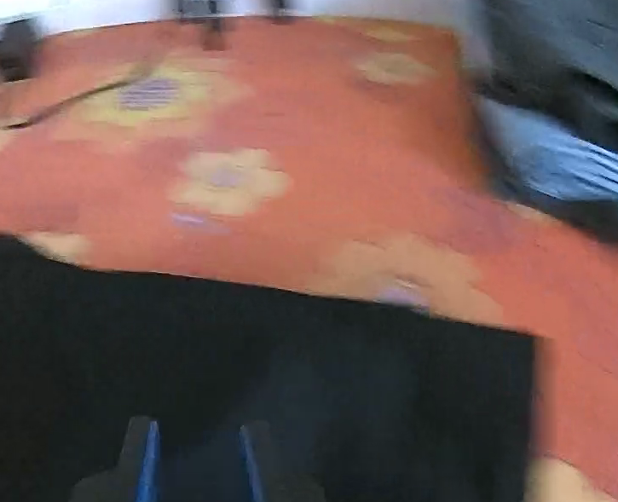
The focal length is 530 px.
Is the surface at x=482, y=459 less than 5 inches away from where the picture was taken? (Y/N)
N
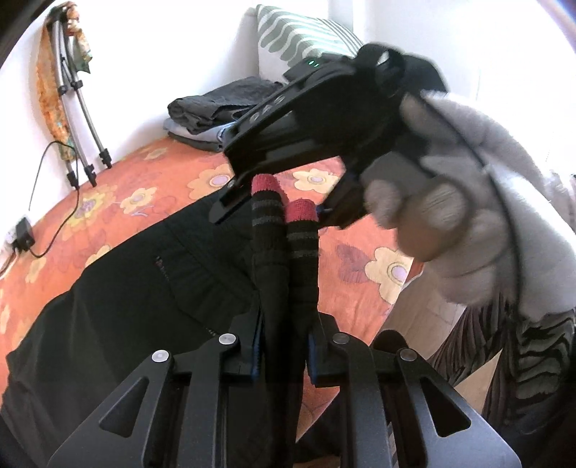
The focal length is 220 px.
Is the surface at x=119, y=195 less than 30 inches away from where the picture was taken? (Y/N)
Y
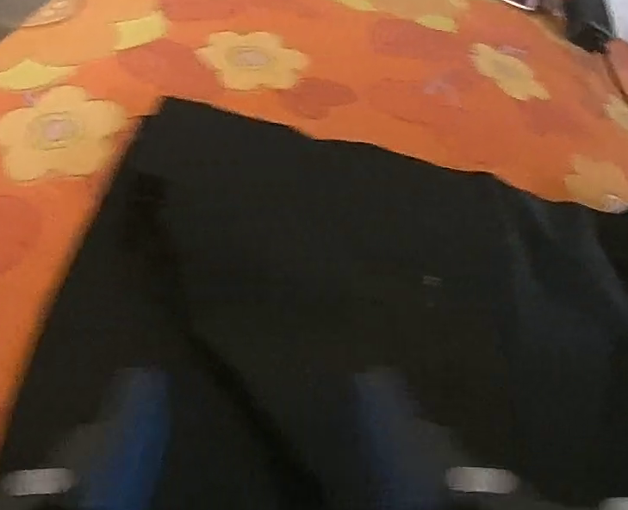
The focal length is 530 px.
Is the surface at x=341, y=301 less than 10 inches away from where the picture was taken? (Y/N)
Y
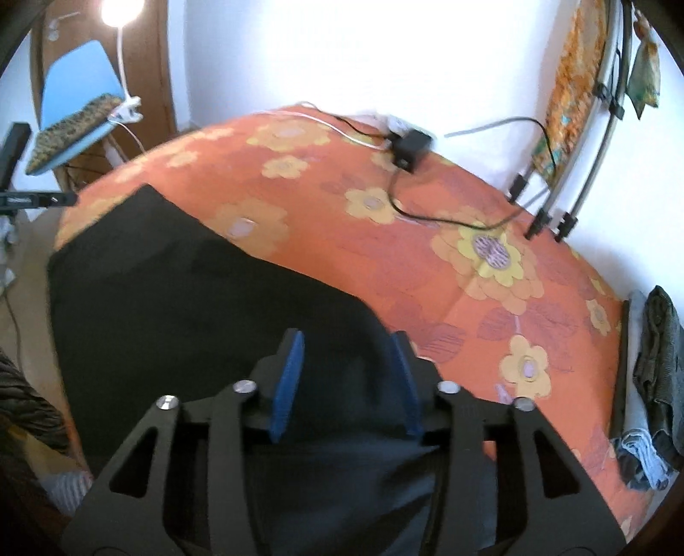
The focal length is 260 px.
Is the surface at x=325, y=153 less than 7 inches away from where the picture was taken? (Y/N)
N
